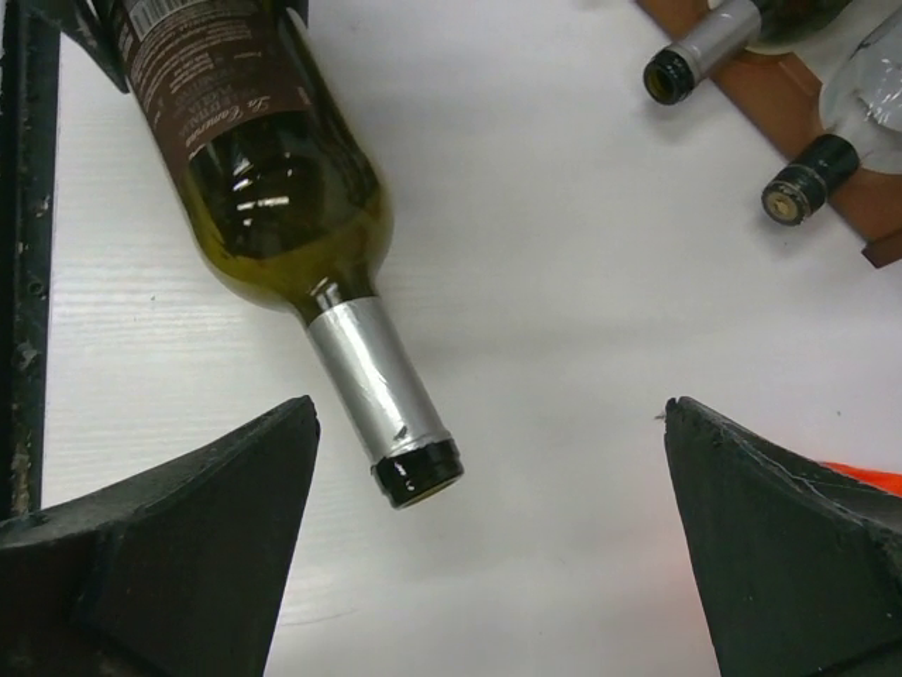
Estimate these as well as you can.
Is the wine bottle @ column 272, row 172's pixel x-coordinate less than half the image width? yes
Which side edge of the image, left or right, would the wine bottle @ column 272, row 172 reach first if pushed sideways along the shortest route out? left
